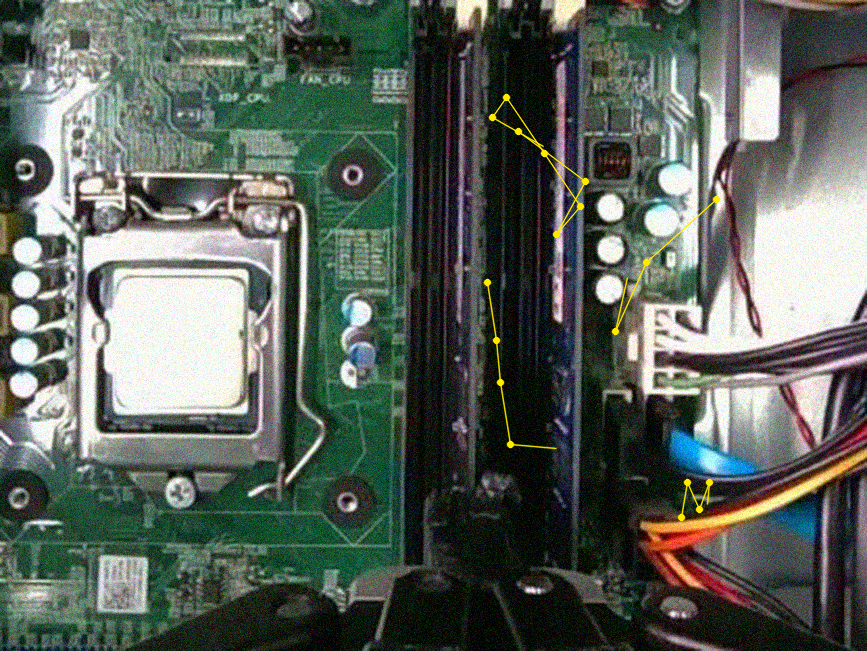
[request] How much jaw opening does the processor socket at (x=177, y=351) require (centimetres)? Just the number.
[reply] 4.9
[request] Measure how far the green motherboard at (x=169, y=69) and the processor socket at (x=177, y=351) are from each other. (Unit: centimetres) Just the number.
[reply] 6.4
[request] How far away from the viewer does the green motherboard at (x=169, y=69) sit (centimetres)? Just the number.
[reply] 19.1
